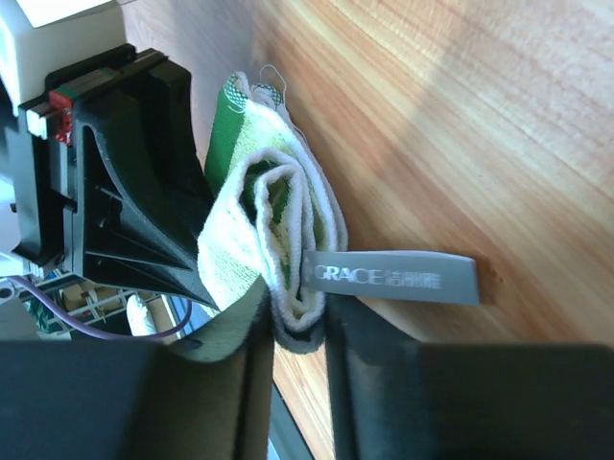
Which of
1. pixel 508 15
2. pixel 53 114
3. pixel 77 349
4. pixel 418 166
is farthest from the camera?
pixel 53 114

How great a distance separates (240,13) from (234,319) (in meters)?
0.127

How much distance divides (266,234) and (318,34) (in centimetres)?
6.4

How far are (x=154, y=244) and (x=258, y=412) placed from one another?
0.107 metres

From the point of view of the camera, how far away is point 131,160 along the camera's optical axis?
0.144 m

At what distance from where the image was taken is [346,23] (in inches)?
3.98

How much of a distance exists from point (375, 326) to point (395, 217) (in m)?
0.036

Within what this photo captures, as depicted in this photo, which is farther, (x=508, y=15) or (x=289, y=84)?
(x=289, y=84)

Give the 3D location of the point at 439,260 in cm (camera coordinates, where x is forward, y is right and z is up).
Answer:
(9.2, 3.4, -0.8)

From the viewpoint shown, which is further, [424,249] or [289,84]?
[289,84]

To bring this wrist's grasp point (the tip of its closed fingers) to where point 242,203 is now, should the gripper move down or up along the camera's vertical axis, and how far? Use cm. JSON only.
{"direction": "up", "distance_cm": 2.9}

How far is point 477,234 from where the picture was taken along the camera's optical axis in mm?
87

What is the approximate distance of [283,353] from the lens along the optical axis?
0.266 m

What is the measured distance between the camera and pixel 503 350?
34 mm

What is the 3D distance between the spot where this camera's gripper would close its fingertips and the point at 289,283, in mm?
30

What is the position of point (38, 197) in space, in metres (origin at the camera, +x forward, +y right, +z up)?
(0.148, -0.107, 0.012)

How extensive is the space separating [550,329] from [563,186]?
0.032 m

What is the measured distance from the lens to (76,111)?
0.405ft

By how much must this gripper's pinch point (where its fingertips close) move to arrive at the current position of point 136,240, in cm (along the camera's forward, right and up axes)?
(2.8, -7.9, 1.5)

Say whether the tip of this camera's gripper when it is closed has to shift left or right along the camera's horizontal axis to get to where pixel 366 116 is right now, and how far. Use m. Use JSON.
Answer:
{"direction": "right", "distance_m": 0.019}

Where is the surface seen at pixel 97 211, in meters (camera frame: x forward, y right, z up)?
(0.161, -0.090, 0.007)

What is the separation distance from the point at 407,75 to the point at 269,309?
78 mm

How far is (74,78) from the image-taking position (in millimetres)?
135

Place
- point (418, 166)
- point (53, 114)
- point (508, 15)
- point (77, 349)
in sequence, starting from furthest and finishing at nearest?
point (53, 114) > point (418, 166) > point (508, 15) > point (77, 349)

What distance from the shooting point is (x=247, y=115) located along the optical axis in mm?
143

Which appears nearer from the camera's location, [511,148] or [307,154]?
[511,148]

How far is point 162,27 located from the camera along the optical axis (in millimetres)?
257
